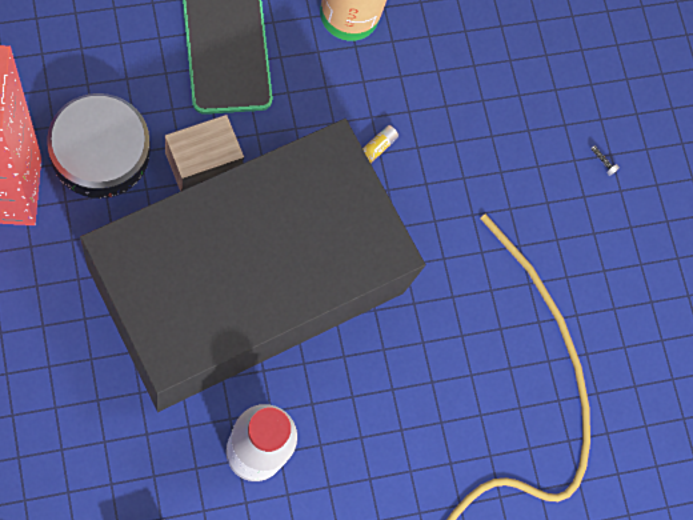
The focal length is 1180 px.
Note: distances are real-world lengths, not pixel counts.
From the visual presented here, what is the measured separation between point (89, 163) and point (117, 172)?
24 millimetres

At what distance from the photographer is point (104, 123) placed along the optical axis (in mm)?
985

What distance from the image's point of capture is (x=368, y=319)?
1009mm

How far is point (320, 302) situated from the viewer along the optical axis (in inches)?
35.84

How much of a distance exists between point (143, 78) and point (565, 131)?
0.382 m

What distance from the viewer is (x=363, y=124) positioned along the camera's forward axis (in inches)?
41.62

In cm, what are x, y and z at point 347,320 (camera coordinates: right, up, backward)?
(0.0, -5.1, -100.3)

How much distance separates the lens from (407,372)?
1.001 m

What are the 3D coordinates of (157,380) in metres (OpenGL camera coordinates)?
(-0.141, -0.090, -0.875)

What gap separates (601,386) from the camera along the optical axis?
102.4 centimetres

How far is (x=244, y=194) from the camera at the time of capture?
925 millimetres

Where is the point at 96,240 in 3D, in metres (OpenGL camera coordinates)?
(-0.191, 0.015, -0.897)

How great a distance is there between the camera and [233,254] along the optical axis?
91.0 cm

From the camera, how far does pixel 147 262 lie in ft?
2.948
